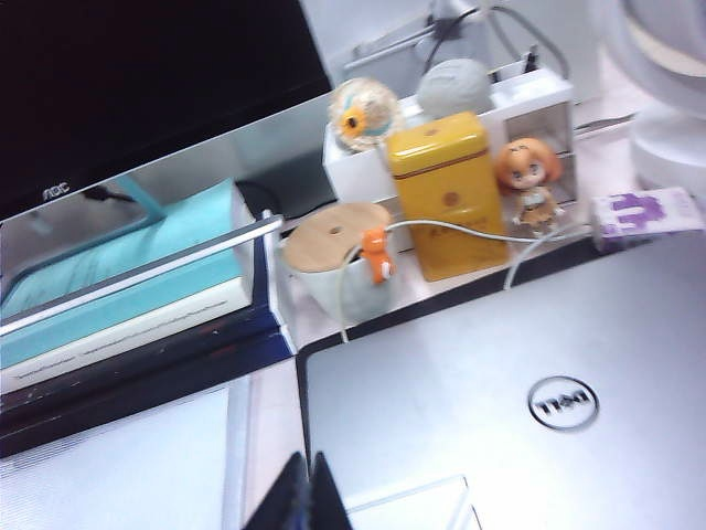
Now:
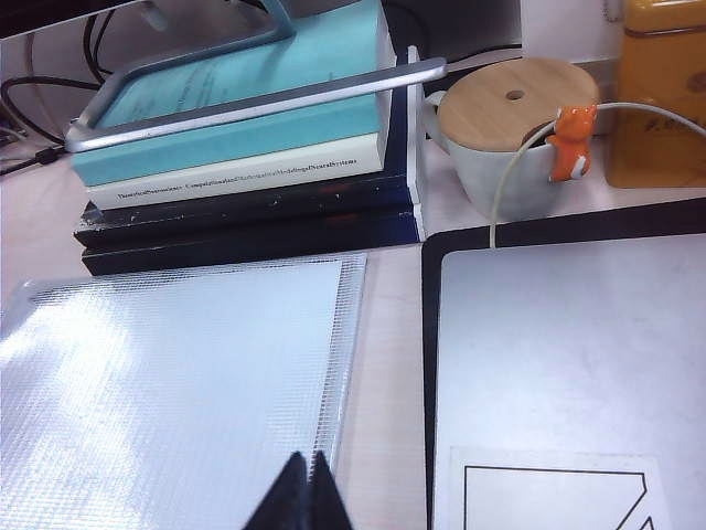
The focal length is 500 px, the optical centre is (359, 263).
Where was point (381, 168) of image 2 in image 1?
[249, 303]
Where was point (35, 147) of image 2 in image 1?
out of view
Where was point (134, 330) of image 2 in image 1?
[39, 500]
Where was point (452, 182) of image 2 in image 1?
[313, 304]
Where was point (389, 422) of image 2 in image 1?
hidden
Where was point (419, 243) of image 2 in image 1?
[292, 356]
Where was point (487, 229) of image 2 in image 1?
[341, 331]
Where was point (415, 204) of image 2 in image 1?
[281, 325]
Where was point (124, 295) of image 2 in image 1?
[25, 470]
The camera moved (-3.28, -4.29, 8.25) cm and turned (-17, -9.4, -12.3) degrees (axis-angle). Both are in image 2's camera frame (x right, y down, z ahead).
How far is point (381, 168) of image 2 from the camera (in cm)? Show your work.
Match in image 1: (249, 303)
Lens distortion: small
Corrected for the turn = (249, 303) rotated by (17, 9.4, 12.3) degrees = (341, 139)
Parallax in x = 341 - 381 = -40 px
Pixels from centre = 341 - 359 = -18 px
Depth = (focal length · move right - pixels from centre · move ahead) / parallax = (500 · (-3.28) - (-18) · 8.25) / (-40) = (-1640 - (-148.5)) / (-40) = -1491.5 / (-40) = 37.3 cm
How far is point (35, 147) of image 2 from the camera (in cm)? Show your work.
Match in image 1: out of view, so can't triangulate
Estimated depth ≈ 66.7 cm
